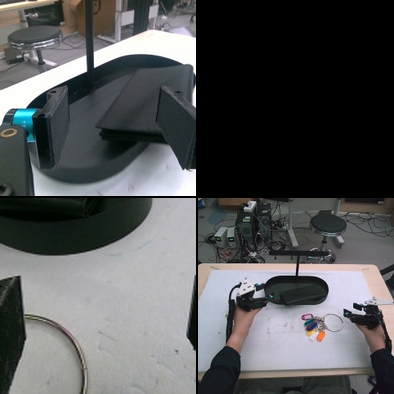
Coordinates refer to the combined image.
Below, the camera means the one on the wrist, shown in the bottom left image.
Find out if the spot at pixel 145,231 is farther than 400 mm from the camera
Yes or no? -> No
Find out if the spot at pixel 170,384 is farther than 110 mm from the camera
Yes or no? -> Yes
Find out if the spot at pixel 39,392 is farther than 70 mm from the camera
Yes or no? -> Yes
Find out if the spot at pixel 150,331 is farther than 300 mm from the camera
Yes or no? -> No
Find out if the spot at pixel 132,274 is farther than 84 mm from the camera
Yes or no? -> Yes
